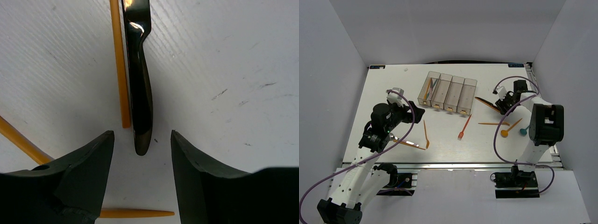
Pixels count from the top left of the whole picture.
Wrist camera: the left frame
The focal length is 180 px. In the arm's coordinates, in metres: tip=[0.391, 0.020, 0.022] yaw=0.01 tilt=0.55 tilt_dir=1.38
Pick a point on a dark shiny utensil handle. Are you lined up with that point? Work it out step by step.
Dark shiny utensil handle: pixel (140, 93)
Spot straight below the gripper: (141, 130)
Gap right in the image ≈ 0.000 m
Gap up in the image ≈ 0.033 m
Image right, in the arm's axes = (cos(yaw), sin(yaw)) = (cos(0.01), sin(0.01)) = (1.000, 0.010)
Image up, in the arm's axes = (-sin(yaw), cos(yaw)) = (-0.010, 1.000)
Move = gap right × image right + gap up × image up = 0.000 × (1.000, 0.010) + 0.033 × (-0.010, 1.000) = (0.000, 0.033) m
Goal = tip + move = (0.391, 0.020) + (0.000, 0.033) = (0.391, 0.053) m
Distance to move = √(0.000² + 0.033²) = 0.033 m
Lined up (within 0.02 m)? 0.033 ≥ 0.02, so no
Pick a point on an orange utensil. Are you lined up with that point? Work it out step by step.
Orange utensil: pixel (119, 65)
Spot straight below the gripper: (141, 130)
Gap right in the image ≈ -0.015 m
Gap up in the image ≈ 0.055 m
Image right, in the arm's axes = (cos(yaw), sin(yaw)) = (cos(0.01), sin(0.01)) = (1.000, 0.010)
Image up, in the arm's axes = (-sin(yaw), cos(yaw)) = (-0.010, 1.000)
Move = gap right × image right + gap up × image up = -0.015 × (1.000, 0.010) + 0.055 × (-0.010, 1.000) = (-0.016, 0.055) m
Goal = tip + move = (0.391, 0.020) + (-0.016, 0.055) = (0.375, 0.075) m
Distance to move = √((-0.016)² + 0.055²) = 0.057 m
Lined up (within 0.02 m)? 0.057 ≥ 0.02, so no
